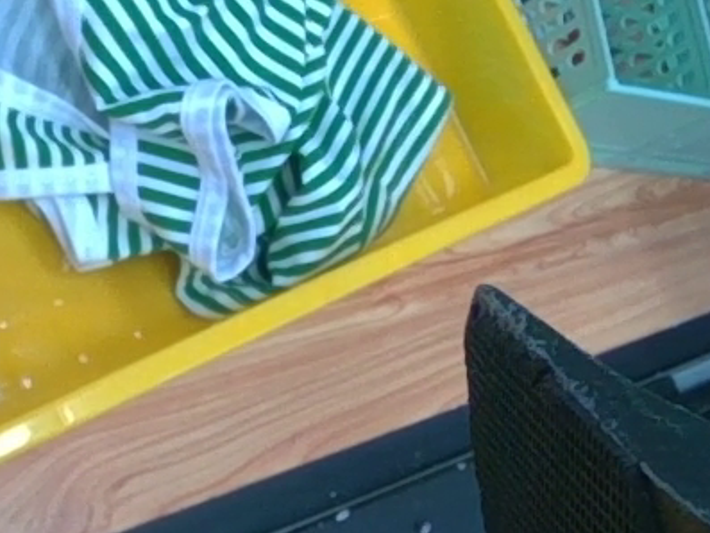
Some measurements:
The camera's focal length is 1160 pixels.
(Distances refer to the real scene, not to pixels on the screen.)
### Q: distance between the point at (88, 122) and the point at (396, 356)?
approx. 19.7 cm

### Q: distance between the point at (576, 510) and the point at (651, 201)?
approx. 62.1 cm

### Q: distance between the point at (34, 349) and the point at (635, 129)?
approx. 34.2 cm

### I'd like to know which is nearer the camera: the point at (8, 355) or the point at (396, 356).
the point at (8, 355)

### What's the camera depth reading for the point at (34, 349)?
approx. 46.6 cm

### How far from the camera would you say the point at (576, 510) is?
approx. 10.4 cm

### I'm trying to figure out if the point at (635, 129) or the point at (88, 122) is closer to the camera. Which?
the point at (88, 122)

